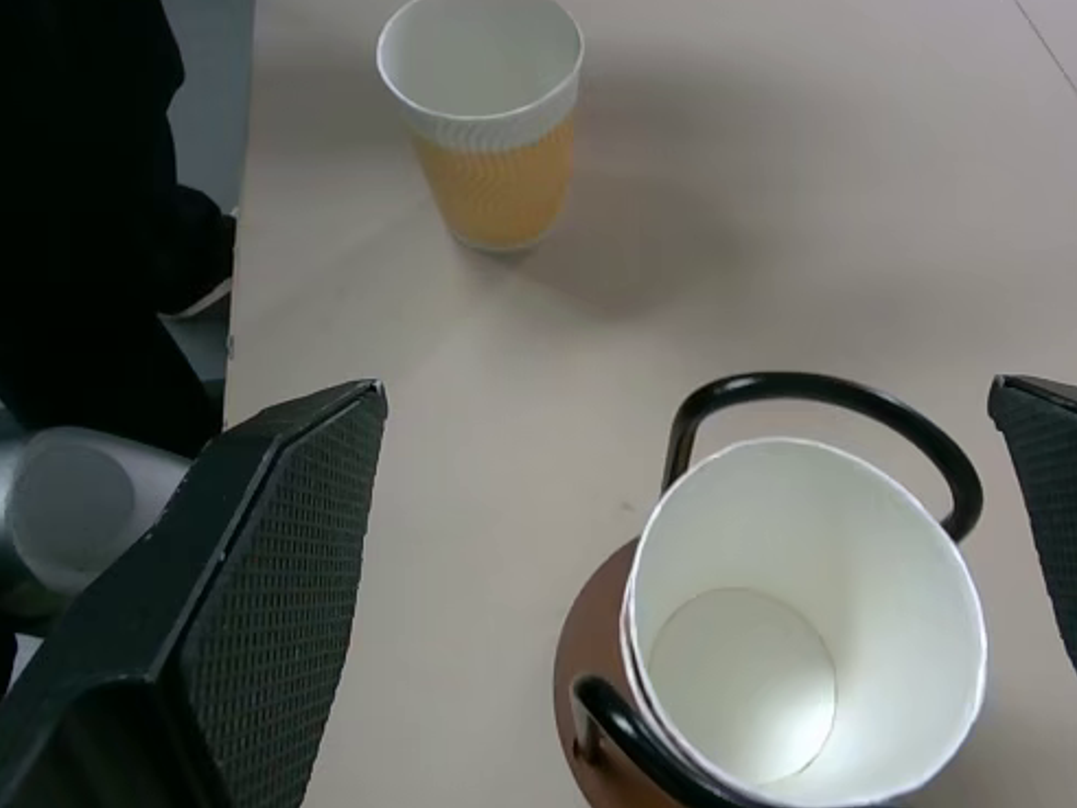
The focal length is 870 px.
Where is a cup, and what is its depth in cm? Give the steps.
Location: (480, 60)
Edges: (400, 107), (573, 125)
Size in pixels = √((573 - 400)² + (125 - 107)²) = 174 px
Physical size ≈ 6.1 cm
Distance = focal length · physical size / size in pixels = 870 · 6.1 / 174 = 30.5 cm
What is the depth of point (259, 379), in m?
0.321
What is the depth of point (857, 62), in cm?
41.6
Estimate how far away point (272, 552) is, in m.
0.070
